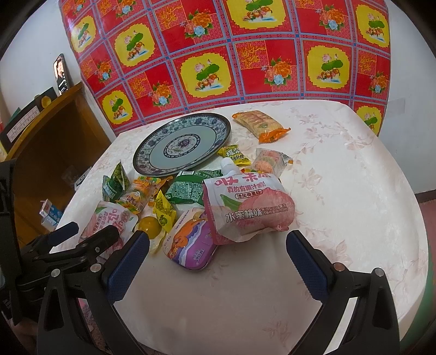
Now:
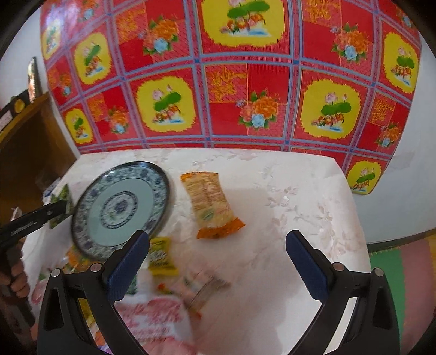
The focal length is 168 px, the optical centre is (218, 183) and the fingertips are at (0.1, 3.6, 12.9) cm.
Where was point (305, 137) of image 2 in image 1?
[314, 89]
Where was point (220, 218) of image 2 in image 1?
[272, 125]
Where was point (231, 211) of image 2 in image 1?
[279, 123]
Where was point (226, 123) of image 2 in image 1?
[255, 84]
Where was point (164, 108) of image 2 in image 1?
[205, 77]
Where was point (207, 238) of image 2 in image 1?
[266, 142]
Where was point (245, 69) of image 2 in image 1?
[264, 44]
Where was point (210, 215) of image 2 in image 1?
[265, 125]
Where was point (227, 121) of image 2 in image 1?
[255, 83]
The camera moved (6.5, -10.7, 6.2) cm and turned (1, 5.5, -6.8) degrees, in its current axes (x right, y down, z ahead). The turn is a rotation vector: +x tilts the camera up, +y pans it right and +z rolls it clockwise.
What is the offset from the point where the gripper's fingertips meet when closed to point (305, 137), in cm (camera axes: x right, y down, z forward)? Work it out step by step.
Match in image 1: (314, 89)
Lens distortion: too large to triangulate
Depth by eye ~ 26.7 cm
Right of the camera ~ 15.6 cm
Down from the camera ~ -8.2 cm
From the fingertips = (right, down, depth) - fingertips = (15.6, -8.2, 26.7) - (0.1, 3.6, 12.9) = (15.5, -11.8, 13.8) cm
Between the fingers? no
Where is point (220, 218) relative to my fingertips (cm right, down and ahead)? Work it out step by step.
Match in image 1: (272, 125)
Lens distortion: small
Without the rotation = (272, 125) rotated by (-1, -5.5, 6.8) degrees = (261, 135)
Disparity in y = 135 - 218 = -83 px
Pixels from centre = 135 - 183 = -48 px
Depth = (focal length * move down - pixels from centre * move ahead) / disparity = (168 * (-10.7) - (-48) * 6.2) / (-83) = (-1797.6 - (-297.6)) / (-83) = -1500 / (-83) = 18.1 cm
Right of the camera ~ 0.1 cm
Down from the camera ~ 3.9 cm
From the fingertips = (right, down, depth) - fingertips = (0.1, 3.9, 18.1) - (0.1, 3.6, 12.9) = (0.0, 0.3, 5.2) cm
Between the fingers? no
